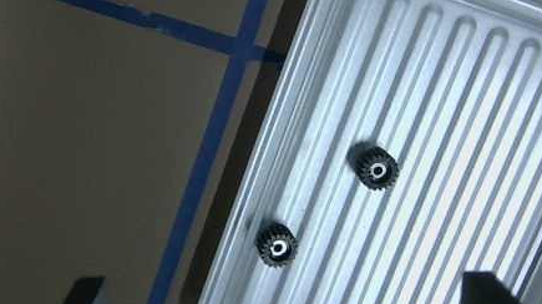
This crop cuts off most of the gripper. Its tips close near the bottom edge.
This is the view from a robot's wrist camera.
> What three-part shift, in the hand's frame, reaches the tray @ (486, 65)? In cm, please. Positive means right and up and forward.
(+12.6, +5.1, +16.6)
